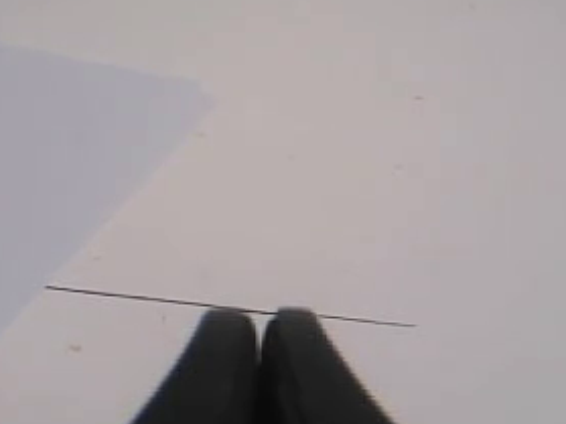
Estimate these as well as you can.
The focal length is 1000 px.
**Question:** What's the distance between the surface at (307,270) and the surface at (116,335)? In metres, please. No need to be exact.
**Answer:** 0.08 m.

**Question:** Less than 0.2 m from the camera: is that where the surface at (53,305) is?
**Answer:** Nope.

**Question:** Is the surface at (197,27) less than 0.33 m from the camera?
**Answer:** Nope.

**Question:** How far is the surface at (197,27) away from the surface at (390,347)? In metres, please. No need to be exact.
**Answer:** 0.26 m.

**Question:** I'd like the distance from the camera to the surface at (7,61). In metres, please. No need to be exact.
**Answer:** 0.52 m.

